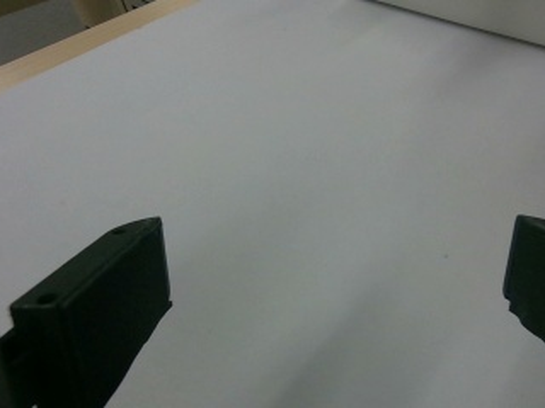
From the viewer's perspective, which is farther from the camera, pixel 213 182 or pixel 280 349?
pixel 213 182

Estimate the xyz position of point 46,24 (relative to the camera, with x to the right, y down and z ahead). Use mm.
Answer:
(-1130, -905, 1961)

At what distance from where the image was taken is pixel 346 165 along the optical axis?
0.23 meters

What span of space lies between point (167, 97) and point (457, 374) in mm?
268

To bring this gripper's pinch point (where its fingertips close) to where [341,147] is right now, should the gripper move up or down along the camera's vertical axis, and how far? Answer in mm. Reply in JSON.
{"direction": "up", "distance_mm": 45}

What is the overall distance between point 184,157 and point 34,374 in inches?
7.76

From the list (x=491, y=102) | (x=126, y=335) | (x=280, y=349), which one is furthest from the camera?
(x=491, y=102)

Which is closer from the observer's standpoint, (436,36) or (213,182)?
(213,182)

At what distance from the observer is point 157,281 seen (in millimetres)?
90

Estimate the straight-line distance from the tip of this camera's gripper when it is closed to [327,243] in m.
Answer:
0.09

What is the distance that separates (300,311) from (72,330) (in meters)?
0.12

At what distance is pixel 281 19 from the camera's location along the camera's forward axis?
36.7 centimetres

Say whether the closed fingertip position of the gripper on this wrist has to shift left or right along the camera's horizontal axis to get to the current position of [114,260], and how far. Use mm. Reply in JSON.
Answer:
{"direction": "left", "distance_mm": 51}

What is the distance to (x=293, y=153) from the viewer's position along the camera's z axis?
0.24m

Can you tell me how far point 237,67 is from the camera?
12.51 inches

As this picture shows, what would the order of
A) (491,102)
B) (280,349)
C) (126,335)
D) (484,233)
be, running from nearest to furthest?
(126,335) → (280,349) → (484,233) → (491,102)

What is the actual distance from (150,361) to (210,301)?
36 mm

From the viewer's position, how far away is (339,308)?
0.566 ft

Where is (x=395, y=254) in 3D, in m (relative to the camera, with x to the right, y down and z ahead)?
(0.064, 0.026, 0.187)

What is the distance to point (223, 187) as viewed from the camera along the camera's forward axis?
0.754 feet

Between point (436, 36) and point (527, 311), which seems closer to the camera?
point (527, 311)

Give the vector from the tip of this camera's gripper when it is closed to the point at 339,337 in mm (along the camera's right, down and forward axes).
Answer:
(10, 53, 52)

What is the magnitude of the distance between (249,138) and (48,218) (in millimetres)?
130

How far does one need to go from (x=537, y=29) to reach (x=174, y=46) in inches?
12.16

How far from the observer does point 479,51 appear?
0.964ft

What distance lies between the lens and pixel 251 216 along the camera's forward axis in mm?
213

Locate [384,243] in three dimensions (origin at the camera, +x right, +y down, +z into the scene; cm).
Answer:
(5.9, 2.1, 19.2)
